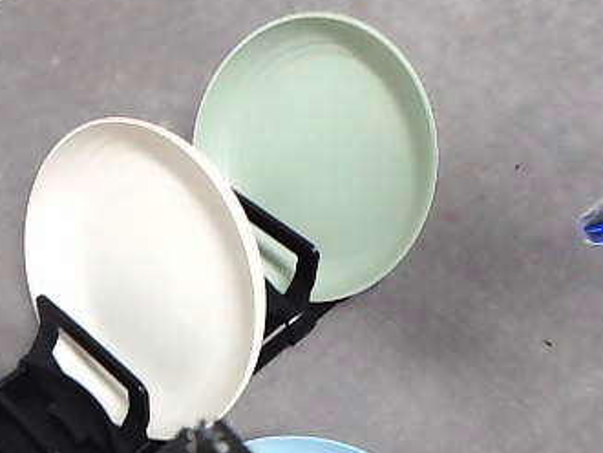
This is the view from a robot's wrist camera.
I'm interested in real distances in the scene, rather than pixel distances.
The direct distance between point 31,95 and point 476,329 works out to forty-six centimetres.
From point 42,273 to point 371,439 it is twenty-five centimetres.
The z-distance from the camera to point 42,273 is fifty-five centimetres.
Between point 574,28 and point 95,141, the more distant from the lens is point 574,28.
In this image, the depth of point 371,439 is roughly fifty-six centimetres.
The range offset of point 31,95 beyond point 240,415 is twenty-two centimetres.
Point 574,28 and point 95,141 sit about fifty-nine centimetres from each other.
